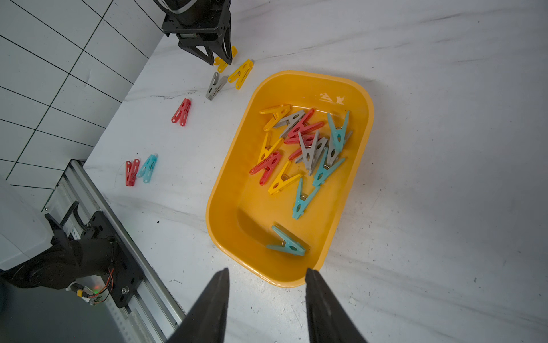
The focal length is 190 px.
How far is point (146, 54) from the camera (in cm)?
56.1
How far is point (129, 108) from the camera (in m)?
0.50
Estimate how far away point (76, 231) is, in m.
0.46
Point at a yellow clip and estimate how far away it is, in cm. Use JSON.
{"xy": [238, 75], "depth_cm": 38.5}
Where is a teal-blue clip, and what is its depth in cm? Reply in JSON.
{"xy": [290, 247], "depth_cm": 26.6}
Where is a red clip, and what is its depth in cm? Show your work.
Location: (132, 167)
Edge pixels: (132, 163), (132, 185)
Span in pixels = 185 - 163 = 22 px
Actual span ≈ 4.7 cm
Distance = focal length * actual span / span in pixels = 190 * 4.7 / 22 = 40.6 cm
